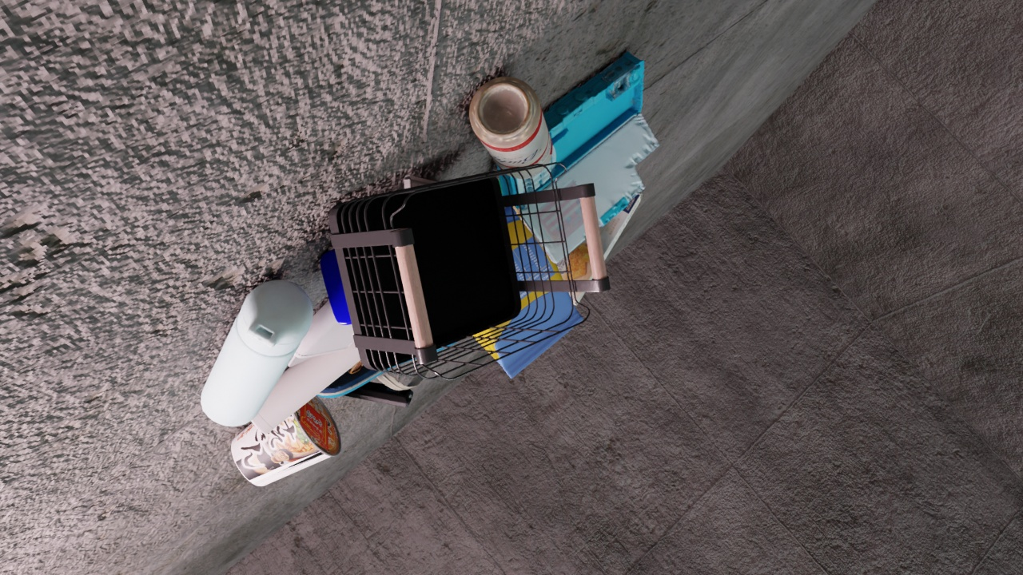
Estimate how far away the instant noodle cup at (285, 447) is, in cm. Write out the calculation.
Edges: (235, 465), (334, 421)
Actual size parallel to the image plane ≈ 16.3 cm
Apparent size = √((334 − 235)² + (465 − 421)²) = 108 px
Focal length ≈ 730 px
Depth = focal length × actual size ÷ apparent size = 730 × 16.3 ÷ 108 = 110.2 cm
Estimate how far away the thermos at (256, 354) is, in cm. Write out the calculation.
Edges: (292, 282), (221, 425)
Actual size parallel to the image plane ≈ 16.3 cm
Apparent size = √((292 − 221)² + (425 − 282)²) = 160 px
Depth = focal length × actual size ÷ apparent size = 730 × 16.3 ÷ 160 = 74.4 cm
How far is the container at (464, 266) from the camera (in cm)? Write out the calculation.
Edges: (343, 292), (598, 234)
Actual size parallel to the image plane ≈ 24.7 cm
Apparent size = √((598 − 343)² + (292 − 234)²) = 262 px
Depth = focal length × actual size ÷ apparent size = 730 × 24.7 ÷ 262 = 68.8 cm
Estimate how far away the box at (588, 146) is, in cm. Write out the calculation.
Edges: (644, 62), (528, 228)
Actual size parallel to the image plane ≈ 25.7 cm
Apparent size = √((644 − 528)² + (228 − 62)²) = 203 px
Depth = focal length × actual size ÷ apparent size = 730 × 25.7 ÷ 203 = 92.4 cm
